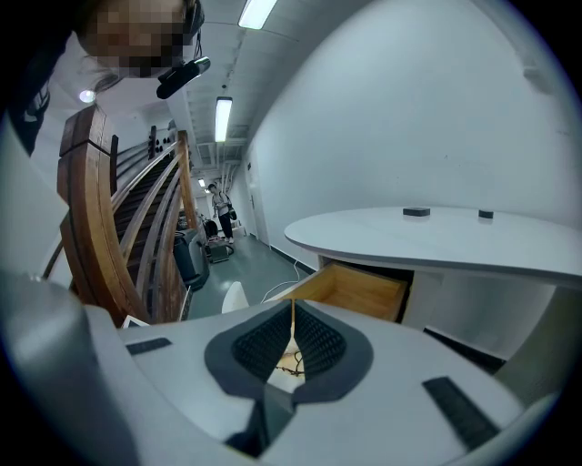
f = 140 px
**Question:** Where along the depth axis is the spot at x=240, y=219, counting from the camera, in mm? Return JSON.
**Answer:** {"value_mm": 4681}

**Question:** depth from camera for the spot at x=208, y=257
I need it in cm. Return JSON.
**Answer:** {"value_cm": 228.4}

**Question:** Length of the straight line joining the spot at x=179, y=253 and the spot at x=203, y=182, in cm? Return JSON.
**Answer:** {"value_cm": 343.4}

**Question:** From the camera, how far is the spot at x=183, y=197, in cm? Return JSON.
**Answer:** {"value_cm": 174.4}

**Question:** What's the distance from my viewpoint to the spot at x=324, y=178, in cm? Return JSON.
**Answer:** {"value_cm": 103.4}

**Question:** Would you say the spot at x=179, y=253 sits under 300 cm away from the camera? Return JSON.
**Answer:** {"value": true}

